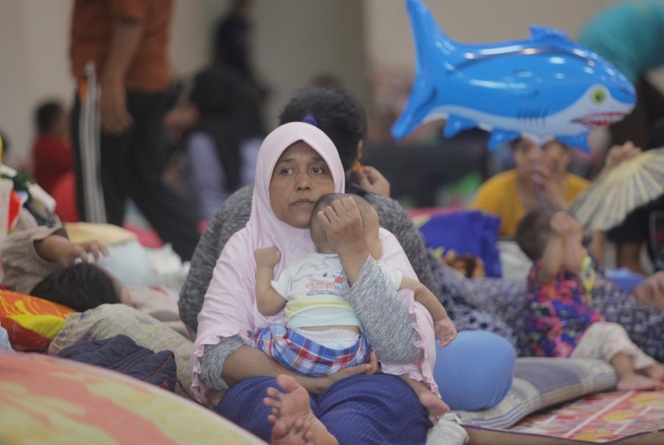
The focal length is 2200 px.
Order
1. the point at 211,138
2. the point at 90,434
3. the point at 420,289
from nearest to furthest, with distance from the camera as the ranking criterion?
the point at 90,434 → the point at 420,289 → the point at 211,138

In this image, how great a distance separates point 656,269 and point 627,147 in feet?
5.24

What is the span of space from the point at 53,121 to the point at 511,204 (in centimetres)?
544

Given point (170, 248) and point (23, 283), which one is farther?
point (170, 248)

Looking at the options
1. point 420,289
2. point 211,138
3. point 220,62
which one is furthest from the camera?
point 220,62

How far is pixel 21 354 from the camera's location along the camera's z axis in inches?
134

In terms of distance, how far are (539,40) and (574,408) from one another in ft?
3.22

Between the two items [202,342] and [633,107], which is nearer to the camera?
[202,342]

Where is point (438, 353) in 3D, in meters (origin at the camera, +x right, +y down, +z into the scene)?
(0.26, 0.32, 5.29)

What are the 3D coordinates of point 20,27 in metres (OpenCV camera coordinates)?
(-2.01, -1.26, 14.17)

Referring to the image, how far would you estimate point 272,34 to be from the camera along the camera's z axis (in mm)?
20062

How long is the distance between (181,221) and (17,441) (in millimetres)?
5961

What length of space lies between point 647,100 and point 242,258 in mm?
4405

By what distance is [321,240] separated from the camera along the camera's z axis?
14.2ft

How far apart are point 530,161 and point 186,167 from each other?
5.37 m

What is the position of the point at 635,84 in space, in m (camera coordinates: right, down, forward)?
(1.22, -0.55, 8.79)

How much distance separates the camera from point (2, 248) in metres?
5.53

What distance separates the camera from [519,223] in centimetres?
704

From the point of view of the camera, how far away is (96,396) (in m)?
3.15

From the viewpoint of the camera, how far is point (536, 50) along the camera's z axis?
19.1 ft

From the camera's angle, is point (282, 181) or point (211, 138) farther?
point (211, 138)

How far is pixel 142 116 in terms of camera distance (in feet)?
28.7

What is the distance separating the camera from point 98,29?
27.7 feet
